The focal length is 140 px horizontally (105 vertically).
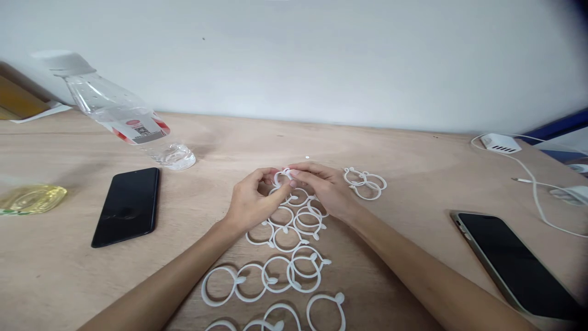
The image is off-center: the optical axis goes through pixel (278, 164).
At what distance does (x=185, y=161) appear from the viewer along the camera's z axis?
0.30m

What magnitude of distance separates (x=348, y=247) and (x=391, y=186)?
0.606 ft

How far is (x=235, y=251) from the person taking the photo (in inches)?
8.12

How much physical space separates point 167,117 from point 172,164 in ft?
0.89

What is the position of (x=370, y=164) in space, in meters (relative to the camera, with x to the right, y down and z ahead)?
(0.216, 0.001, 0.333)

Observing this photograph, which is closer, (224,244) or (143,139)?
(224,244)

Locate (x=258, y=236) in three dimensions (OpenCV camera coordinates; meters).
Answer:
(-0.031, 0.149, 0.221)

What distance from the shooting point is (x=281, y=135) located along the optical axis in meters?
0.39

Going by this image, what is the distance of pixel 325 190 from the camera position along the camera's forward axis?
0.18 meters

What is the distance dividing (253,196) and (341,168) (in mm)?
222

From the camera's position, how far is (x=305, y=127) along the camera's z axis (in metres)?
0.41

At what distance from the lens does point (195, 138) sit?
37.7cm

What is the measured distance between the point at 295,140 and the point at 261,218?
10.59 inches

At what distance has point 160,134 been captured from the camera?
21.8 cm

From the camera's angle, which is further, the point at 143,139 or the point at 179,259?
the point at 143,139

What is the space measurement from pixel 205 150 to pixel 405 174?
0.47 m

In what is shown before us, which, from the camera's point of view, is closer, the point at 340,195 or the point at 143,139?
the point at 340,195

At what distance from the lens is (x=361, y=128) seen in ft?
1.39

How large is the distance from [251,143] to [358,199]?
0.29 m

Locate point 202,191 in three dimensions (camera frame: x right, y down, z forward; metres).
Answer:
(-0.143, 0.069, 0.270)

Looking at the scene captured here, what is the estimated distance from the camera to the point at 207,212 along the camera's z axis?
24.5 centimetres
